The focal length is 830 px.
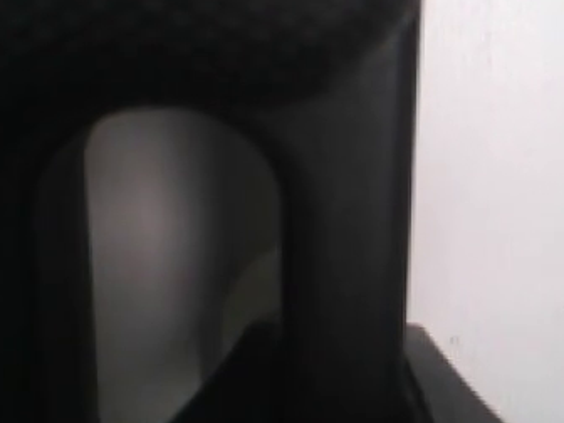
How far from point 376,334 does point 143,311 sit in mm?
55

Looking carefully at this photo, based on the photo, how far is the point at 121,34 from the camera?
64mm

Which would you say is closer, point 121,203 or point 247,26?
point 247,26

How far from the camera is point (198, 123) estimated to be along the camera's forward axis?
0.123 m

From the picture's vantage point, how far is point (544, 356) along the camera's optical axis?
13.8cm

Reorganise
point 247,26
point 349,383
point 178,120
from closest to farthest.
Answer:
point 247,26
point 349,383
point 178,120

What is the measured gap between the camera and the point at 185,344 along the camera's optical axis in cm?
13.3

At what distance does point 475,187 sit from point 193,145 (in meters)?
0.044

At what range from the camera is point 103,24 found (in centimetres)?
6.3

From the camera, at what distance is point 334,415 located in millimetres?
87

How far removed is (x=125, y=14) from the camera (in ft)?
0.207

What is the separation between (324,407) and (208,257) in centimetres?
4.7

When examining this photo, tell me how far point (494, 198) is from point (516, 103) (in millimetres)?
15

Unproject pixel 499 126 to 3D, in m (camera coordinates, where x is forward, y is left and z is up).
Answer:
(0.126, -0.034, 0.013)

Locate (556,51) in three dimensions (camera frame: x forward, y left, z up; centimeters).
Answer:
(12.3, -4.2, 2.4)

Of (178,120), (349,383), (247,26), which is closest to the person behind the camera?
(247,26)

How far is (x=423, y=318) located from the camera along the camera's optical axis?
0.135 metres

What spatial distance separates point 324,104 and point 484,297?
6.9cm

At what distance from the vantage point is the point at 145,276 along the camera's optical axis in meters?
0.129

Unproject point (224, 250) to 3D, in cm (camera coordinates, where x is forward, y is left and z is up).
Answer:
(12.9, 0.9, -0.6)

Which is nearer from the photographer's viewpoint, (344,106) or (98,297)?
(344,106)

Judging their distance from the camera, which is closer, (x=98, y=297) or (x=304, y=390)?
(x=304, y=390)

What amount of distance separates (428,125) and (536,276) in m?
0.032
